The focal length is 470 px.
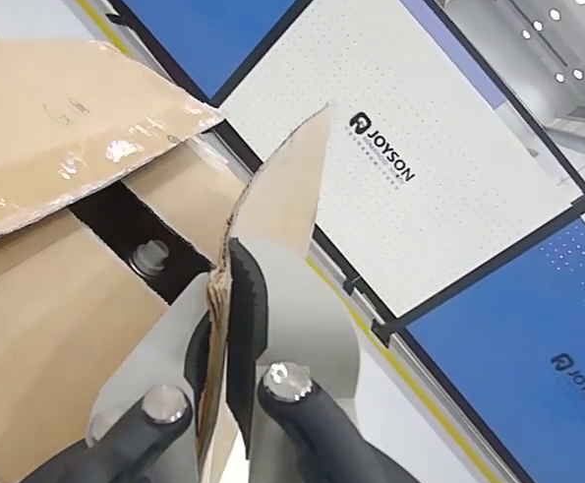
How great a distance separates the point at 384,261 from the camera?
2535 millimetres

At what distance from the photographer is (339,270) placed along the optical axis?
2544mm

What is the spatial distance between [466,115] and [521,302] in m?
0.94

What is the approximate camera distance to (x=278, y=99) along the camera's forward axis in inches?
96.00

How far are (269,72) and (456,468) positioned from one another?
2.06 m

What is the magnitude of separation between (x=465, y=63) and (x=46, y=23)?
182.0 centimetres

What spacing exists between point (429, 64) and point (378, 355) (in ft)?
4.47

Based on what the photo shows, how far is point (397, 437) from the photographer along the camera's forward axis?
1.99 metres

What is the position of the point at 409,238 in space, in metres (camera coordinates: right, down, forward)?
(0.587, -0.002, 2.464)

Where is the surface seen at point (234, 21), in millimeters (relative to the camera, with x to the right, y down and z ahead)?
(-288, -1096, 2369)

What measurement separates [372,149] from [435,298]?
0.83m

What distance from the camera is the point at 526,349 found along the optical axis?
2455mm

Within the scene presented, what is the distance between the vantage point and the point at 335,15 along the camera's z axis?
2237mm

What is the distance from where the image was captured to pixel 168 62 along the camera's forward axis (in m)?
2.54

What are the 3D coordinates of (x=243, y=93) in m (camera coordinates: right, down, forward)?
(-0.254, -0.757, 2.479)

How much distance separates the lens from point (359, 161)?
2.42m

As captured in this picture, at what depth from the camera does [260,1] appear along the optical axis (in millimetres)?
2304
